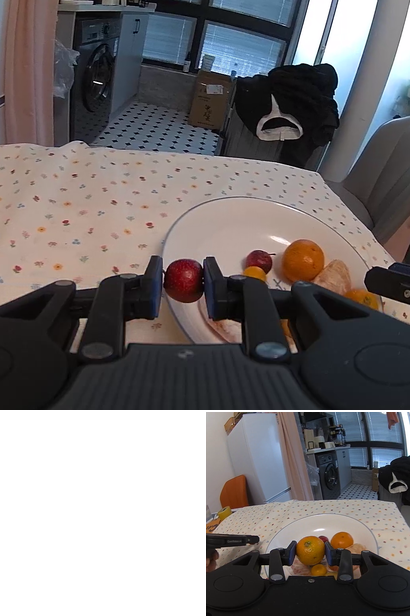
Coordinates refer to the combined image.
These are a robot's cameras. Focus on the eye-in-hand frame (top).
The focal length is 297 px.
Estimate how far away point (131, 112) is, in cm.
244.3
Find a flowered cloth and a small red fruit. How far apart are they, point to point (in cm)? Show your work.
Flowered cloth: pixel (8, 214), depth ≈ 26.4 cm
Small red fruit: pixel (184, 281), depth ≈ 12.7 cm
Difference across the image ≈ 18.0 cm
Depth difference = 26.4 − 12.7 = 13.7 cm
Straight-line distance = √(difference across the image² + depth difference²) = √(18.0² + 13.7²) = 22.6 cm
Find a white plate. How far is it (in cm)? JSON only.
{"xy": [208, 222], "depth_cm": 26.8}
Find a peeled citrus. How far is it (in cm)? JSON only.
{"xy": [333, 282], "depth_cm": 23.6}
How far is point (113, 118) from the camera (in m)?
2.266
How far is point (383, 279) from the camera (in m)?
0.161
